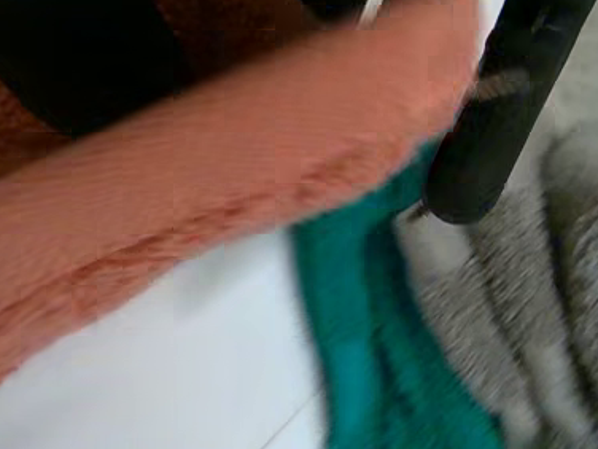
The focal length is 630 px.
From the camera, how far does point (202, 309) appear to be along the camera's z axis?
0.200 m

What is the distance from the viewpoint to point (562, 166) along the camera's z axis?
0.681 feet

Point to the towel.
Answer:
(5, 274)

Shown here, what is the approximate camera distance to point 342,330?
8.84 inches

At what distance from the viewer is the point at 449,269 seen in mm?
196

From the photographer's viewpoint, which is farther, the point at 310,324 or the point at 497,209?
the point at 310,324

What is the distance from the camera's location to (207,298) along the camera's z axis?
0.202 meters

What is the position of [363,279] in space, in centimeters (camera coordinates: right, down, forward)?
(2.2, 1.9, 22.1)

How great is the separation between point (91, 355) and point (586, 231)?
0.142 m

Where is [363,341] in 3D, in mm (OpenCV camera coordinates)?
(23, 41, 226)

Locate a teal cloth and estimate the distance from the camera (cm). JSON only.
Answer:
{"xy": [403, 432], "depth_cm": 22.8}

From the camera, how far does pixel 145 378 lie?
0.179 meters

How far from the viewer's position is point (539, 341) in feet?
0.648

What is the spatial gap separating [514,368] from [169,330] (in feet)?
0.361

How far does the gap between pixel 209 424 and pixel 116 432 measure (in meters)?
0.034

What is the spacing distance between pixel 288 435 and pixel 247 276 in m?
0.058

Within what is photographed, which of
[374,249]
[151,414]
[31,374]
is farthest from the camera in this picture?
[374,249]

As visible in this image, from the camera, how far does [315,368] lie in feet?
0.781

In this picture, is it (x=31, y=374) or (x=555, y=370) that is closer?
(x=31, y=374)
